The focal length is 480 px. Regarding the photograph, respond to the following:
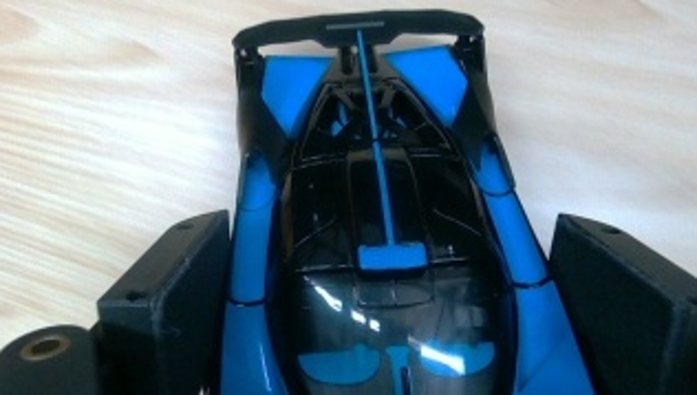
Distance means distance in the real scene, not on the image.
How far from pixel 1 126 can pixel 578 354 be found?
18.3 centimetres

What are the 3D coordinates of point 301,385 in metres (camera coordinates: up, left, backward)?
(-0.031, 0.008, -0.077)

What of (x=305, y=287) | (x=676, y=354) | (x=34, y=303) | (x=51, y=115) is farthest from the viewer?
(x=51, y=115)

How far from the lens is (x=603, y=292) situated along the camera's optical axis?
77mm

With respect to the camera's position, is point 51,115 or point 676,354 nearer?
point 676,354

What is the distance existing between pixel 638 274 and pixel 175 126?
5.40 inches

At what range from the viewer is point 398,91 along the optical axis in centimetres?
11.0

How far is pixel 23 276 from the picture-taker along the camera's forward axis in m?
0.141

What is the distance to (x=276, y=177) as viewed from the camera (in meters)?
0.099

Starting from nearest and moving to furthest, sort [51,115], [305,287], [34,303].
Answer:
1. [305,287]
2. [34,303]
3. [51,115]

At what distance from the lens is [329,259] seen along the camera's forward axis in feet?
0.281

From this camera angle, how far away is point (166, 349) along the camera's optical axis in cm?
6.4

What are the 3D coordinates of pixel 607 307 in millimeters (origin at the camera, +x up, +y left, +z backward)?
(-18, -41, -76)

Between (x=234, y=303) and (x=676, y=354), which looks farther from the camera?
(x=234, y=303)

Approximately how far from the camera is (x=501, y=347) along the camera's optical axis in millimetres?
79

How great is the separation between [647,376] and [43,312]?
5.90 inches

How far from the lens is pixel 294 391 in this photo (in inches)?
3.00

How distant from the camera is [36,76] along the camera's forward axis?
0.167 metres

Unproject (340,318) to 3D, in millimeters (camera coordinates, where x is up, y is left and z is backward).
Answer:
(-21, 1, -81)

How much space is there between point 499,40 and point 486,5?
0.050ft

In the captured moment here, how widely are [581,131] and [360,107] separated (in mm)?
84

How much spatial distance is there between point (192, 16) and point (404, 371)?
150 millimetres

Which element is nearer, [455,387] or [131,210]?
[455,387]
